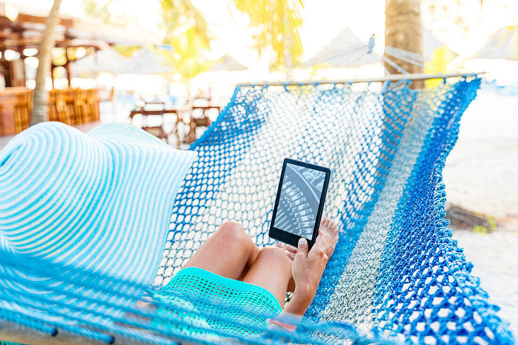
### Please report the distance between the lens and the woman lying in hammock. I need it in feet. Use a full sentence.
Along the camera's viewing axis, the woman lying in hammock is 4.7 ft out.

